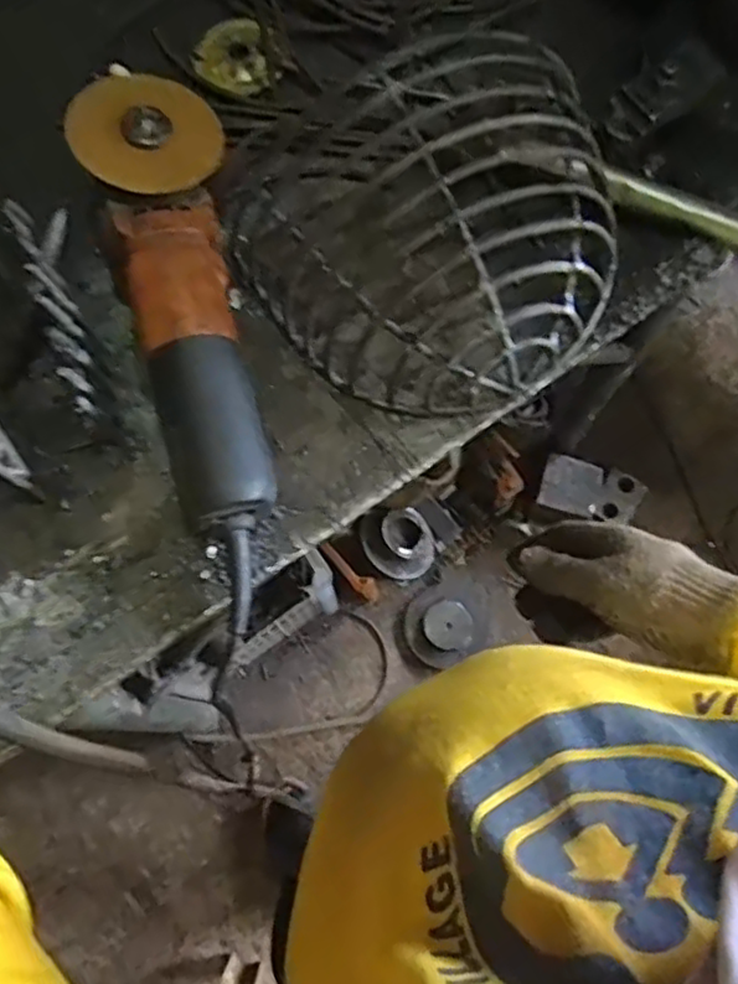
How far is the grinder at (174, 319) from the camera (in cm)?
44.6
